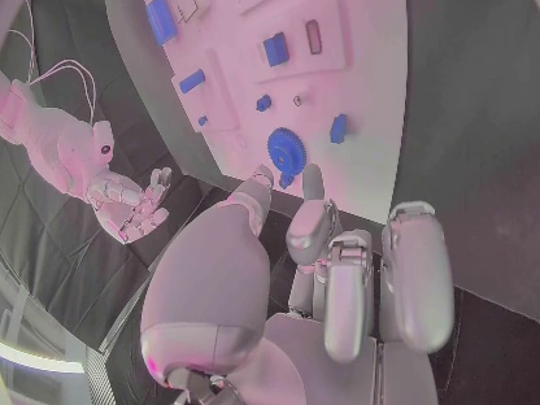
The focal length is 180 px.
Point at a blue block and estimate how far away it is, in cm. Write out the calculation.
Position in the image: (277, 51)
Opposite edges: (272, 36), (280, 62)
Size in the image = √((280 - 272)² + (62 - 36)²) = 27 px
Actual size ≈ 2.1 cm
Distance = focal length × actual size / size in the image = 180 × 2.1 / 27 = 14.0 cm
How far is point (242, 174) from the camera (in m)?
0.377
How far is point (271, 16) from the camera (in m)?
0.128
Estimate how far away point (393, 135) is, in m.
0.143
